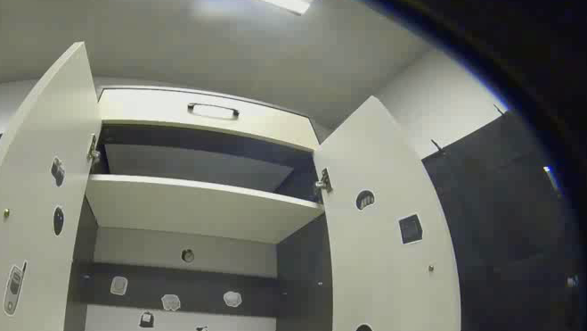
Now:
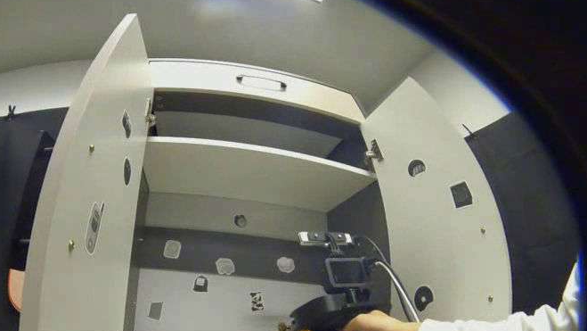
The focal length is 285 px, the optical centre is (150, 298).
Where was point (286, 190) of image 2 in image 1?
[233, 224]
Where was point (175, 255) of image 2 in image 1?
[122, 291]
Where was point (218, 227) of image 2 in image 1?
[165, 262]
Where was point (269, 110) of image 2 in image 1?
[219, 141]
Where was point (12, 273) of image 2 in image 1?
out of view
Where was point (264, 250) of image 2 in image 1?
[211, 284]
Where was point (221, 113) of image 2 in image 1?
[171, 146]
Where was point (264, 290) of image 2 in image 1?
[211, 325]
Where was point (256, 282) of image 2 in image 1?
[203, 317]
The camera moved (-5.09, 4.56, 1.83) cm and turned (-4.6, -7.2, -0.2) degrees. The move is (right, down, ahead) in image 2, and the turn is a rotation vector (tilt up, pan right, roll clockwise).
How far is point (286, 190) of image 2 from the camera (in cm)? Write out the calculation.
In image 1: (233, 224)
Lens distortion: too large to triangulate
Depth ≈ 64.9 cm
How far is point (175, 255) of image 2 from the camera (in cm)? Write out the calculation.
In image 1: (122, 291)
Lens distortion: too large to triangulate
Depth ≈ 77.2 cm
